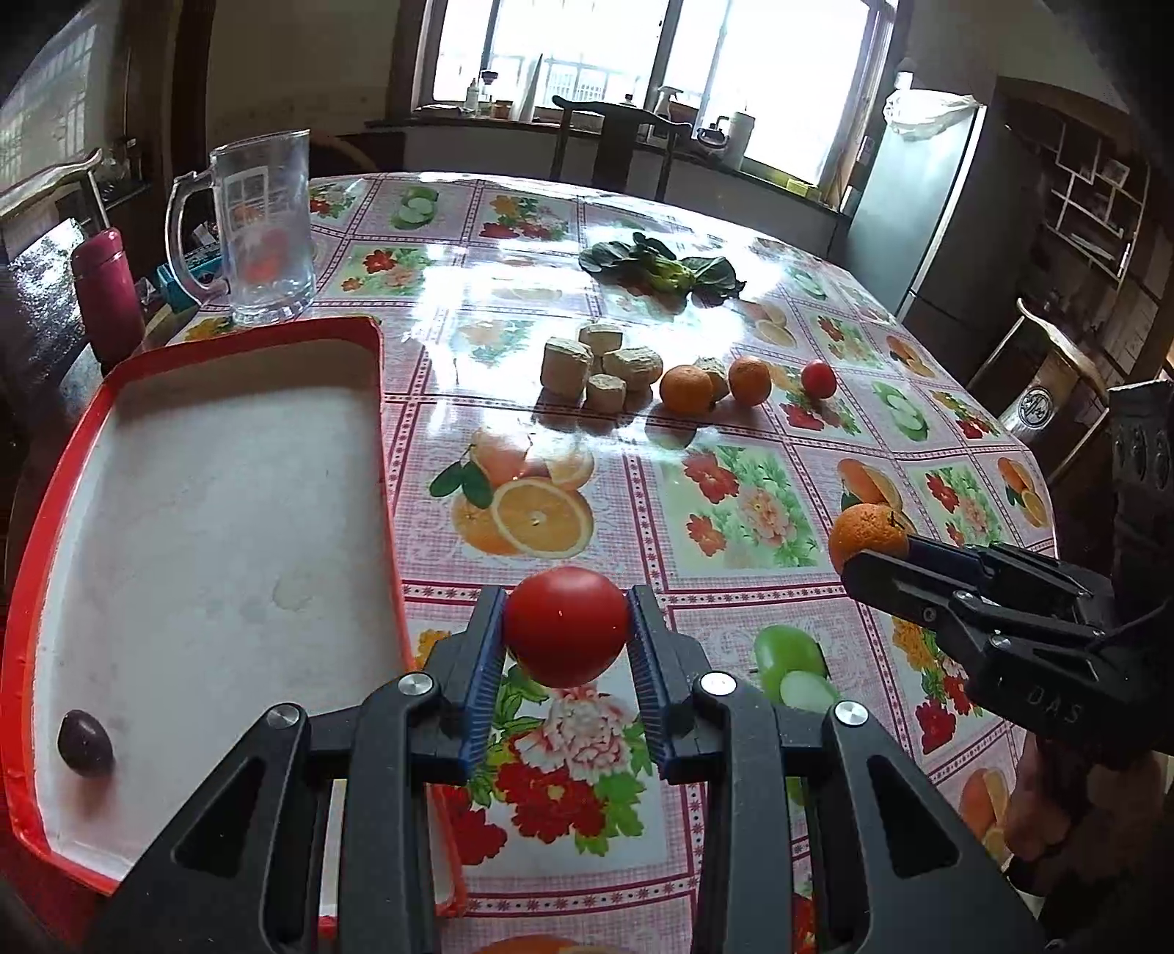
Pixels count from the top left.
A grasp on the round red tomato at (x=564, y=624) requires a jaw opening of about 3 cm.
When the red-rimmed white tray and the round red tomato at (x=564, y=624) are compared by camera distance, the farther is the red-rimmed white tray.
